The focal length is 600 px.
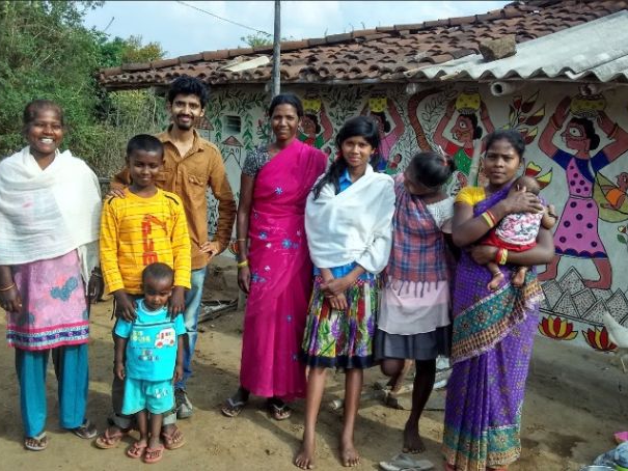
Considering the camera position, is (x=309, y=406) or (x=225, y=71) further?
(x=225, y=71)

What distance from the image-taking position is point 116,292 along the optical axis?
9.14ft

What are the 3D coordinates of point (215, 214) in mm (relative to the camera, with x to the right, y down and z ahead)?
(-1176, -254, 7044)

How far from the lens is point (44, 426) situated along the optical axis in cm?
310

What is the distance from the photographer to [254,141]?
21.8 feet

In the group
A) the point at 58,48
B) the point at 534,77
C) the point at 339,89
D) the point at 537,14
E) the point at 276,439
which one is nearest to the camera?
the point at 276,439

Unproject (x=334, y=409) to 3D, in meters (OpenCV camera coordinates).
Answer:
(0.13, 1.07, 3.66)

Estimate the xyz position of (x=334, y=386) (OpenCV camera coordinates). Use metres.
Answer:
(0.14, 1.02, 4.05)

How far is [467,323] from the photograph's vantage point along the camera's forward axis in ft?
9.01

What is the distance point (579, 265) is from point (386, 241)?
7.32 ft

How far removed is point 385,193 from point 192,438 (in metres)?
1.68

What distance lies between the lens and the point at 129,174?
9.82 ft

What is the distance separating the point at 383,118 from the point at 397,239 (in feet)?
9.12

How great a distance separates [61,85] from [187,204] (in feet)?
22.9

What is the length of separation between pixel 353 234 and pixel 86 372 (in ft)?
5.08

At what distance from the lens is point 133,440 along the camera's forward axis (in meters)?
3.11

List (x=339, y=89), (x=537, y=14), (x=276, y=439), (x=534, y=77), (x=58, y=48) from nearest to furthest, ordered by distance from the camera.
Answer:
(x=276, y=439) < (x=534, y=77) < (x=339, y=89) < (x=537, y=14) < (x=58, y=48)

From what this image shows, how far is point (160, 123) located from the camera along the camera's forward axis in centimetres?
829

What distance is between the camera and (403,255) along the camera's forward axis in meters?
2.89

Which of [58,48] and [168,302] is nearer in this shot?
[168,302]

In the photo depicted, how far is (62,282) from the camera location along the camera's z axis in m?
2.80

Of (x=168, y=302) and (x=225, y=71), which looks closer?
(x=168, y=302)

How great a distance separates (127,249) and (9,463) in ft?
3.97
